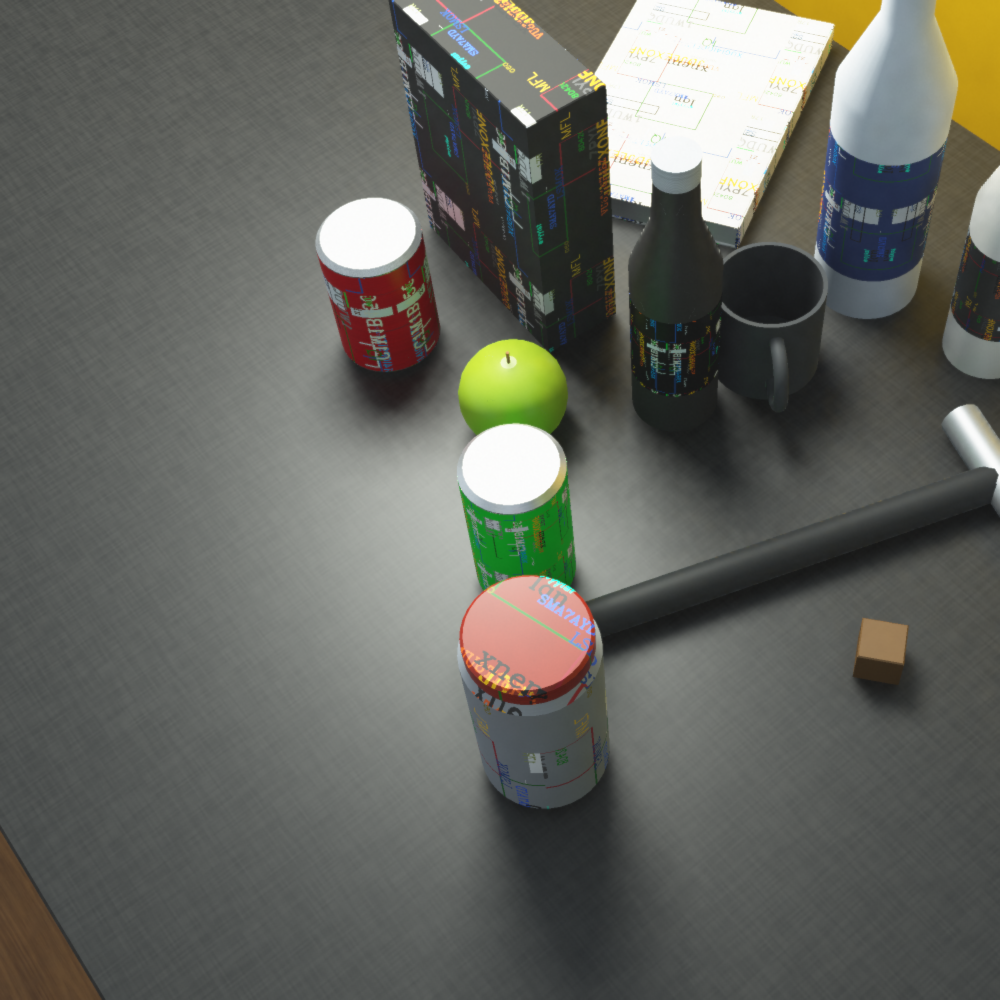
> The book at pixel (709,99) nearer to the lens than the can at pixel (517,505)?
No
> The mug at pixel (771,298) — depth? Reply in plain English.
Relative to the camera, the mug at pixel (771,298) sits at a depth of 107.3 cm.
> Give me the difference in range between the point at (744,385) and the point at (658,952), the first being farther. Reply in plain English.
The difference in camera distance, the point at (744,385) minus the point at (658,952), is 20.2 cm.
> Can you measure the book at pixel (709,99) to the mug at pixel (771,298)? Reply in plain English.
As the crow flies, the book at pixel (709,99) to the mug at pixel (771,298) is 21.5 cm.
